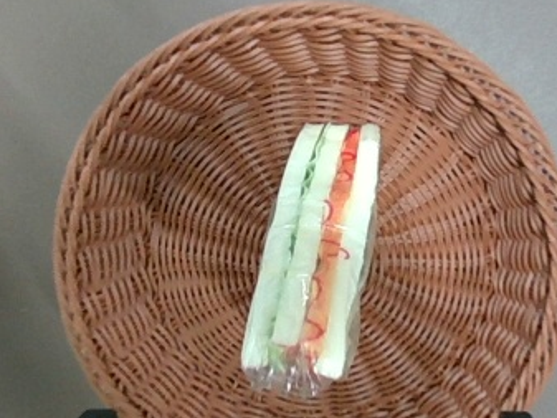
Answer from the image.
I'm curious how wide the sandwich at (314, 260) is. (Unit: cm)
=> ~5.2 cm.
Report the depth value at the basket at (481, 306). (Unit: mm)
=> ~399 mm.
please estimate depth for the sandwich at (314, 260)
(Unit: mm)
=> ~311 mm.
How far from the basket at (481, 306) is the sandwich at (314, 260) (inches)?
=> ~5.3 in.
